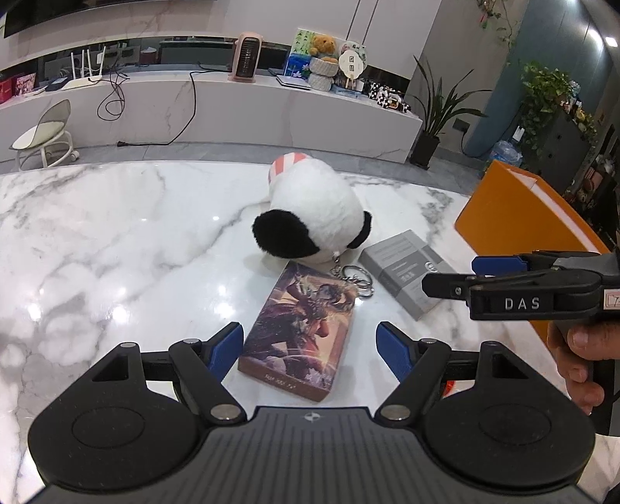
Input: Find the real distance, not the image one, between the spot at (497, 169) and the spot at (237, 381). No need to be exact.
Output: 0.36 m.
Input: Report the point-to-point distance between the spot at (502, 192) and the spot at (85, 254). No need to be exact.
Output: 0.45 m.
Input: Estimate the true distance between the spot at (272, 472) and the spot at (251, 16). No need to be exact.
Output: 1.57 m.
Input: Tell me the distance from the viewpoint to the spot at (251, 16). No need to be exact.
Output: 1.00 m.
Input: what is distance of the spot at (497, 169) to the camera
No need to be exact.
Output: 0.30 m.
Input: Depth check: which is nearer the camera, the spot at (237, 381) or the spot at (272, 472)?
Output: The spot at (272, 472).
